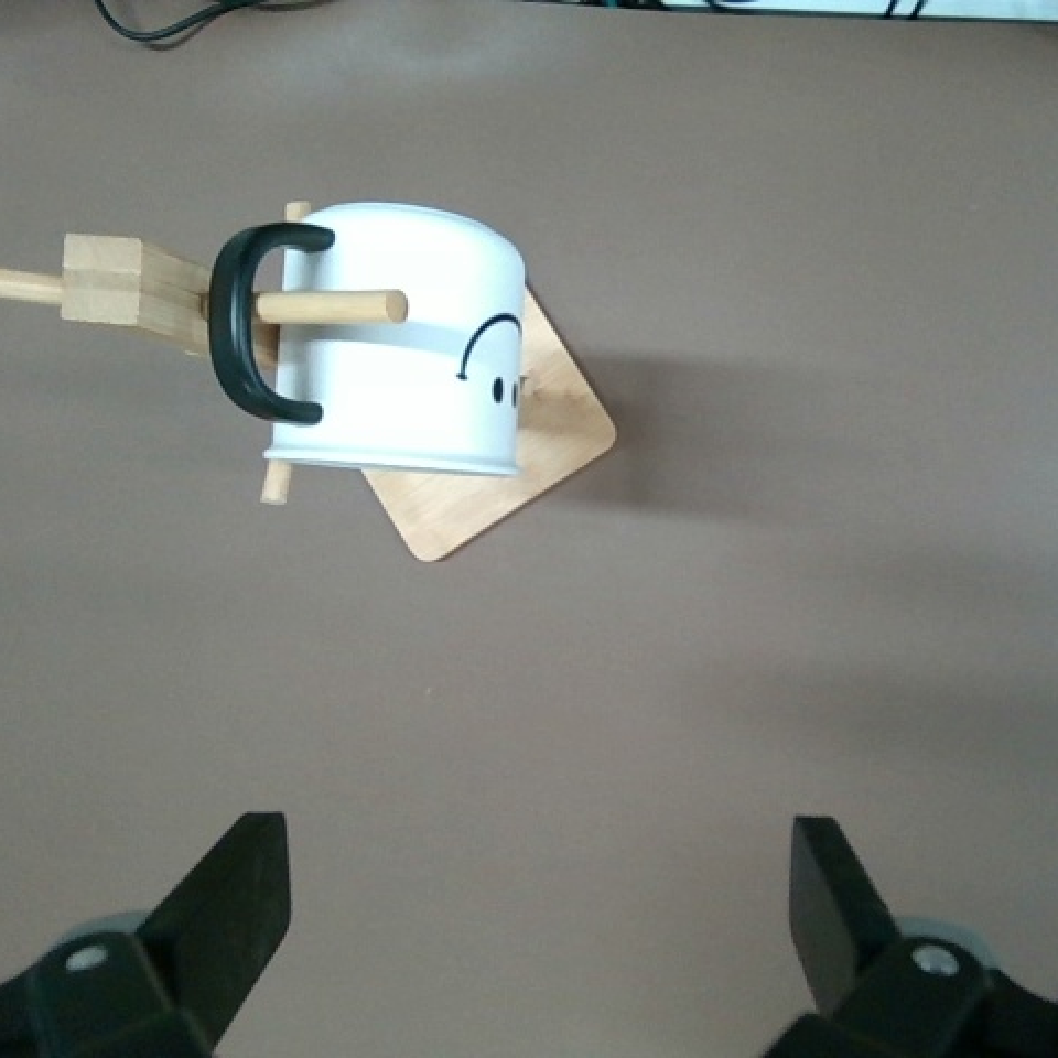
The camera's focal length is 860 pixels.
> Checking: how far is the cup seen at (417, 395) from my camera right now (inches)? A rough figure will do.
11 inches.
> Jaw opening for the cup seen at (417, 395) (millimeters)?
105 millimeters.
